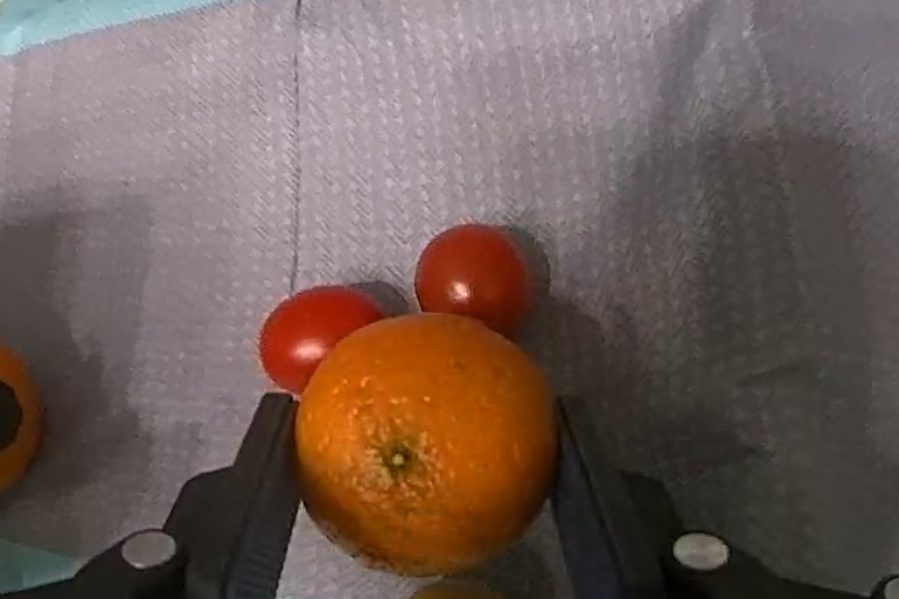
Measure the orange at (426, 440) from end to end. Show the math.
Physical size ≈ 4.1 cm
Edges: (426, 314), (426, 575)
Apparent size = 575 − 314 = 261 px
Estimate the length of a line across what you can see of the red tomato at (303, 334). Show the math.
Physical size ≈ 2.8 cm
Edges: (265, 369), (354, 289)
Apparent size = √((354 − 265)² + (369 − 289)²) = 120 px
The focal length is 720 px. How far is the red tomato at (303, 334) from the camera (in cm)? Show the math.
Depth = focal length × physical size ÷ apparent size = 720 × 2.8 ÷ 120 = 16.8 cm
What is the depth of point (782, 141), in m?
0.14
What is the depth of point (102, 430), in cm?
17.9
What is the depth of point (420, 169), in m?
0.19
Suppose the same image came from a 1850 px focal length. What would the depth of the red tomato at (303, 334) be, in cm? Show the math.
Depth = focal length × physical size ÷ apparent size = 1850 × 2.8 ÷ 120 = 43.2 cm
